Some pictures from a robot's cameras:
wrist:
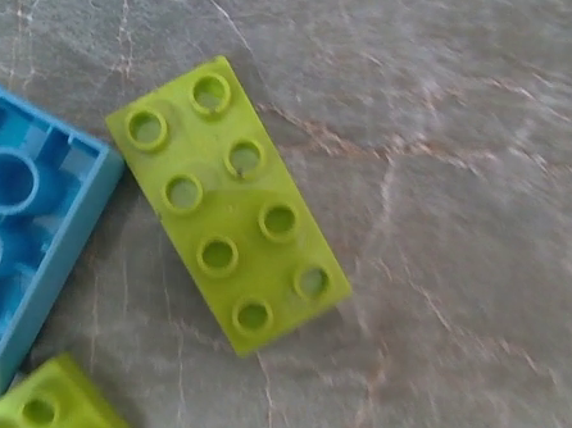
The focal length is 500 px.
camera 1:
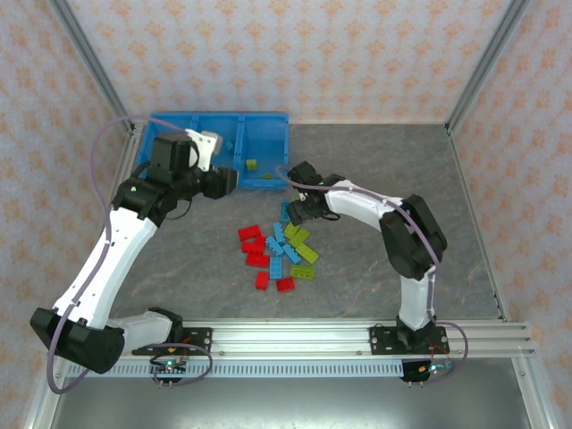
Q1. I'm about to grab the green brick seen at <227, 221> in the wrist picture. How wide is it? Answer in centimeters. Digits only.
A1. 3.1

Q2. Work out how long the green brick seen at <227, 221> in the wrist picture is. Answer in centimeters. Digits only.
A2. 6.4

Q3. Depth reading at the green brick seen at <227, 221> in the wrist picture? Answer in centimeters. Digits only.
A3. 11.6

